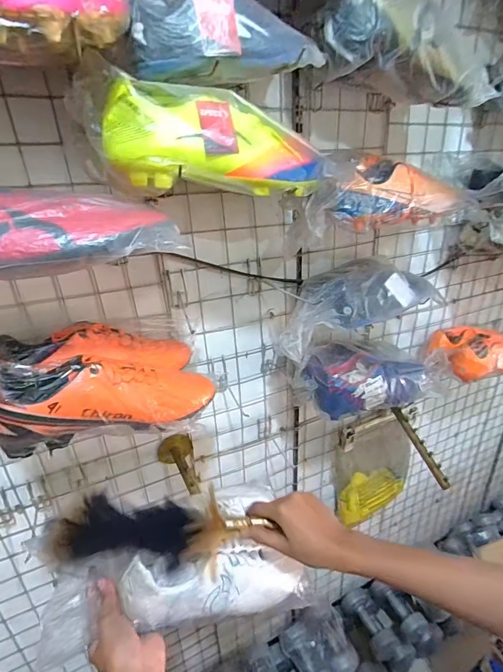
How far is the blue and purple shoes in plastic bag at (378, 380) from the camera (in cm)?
73.9
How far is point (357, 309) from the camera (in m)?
0.614
